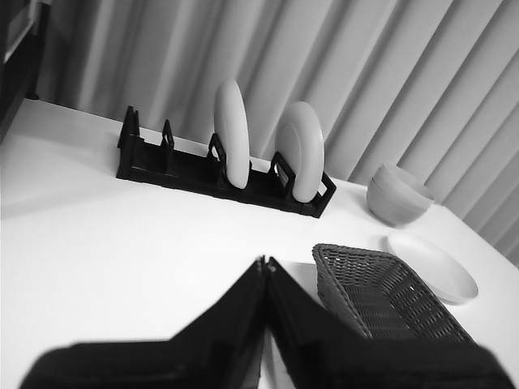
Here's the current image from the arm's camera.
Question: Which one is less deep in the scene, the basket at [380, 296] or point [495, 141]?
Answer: The basket at [380, 296] is nearer.

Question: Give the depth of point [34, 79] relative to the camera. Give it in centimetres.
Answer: Estimated at 68.3 centimeters.

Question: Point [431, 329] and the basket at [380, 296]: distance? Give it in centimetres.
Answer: They're about 8.6 centimeters apart.

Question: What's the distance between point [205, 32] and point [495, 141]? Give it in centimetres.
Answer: I'd say 91.6 centimeters.

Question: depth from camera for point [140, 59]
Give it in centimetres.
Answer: 70.8 centimeters or so.

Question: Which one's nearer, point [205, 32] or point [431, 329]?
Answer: Point [431, 329] is closer to the camera.

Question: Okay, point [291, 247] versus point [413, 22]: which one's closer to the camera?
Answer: Point [291, 247], it seems.

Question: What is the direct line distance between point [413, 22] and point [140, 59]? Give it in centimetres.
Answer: It's about 60.3 centimeters.

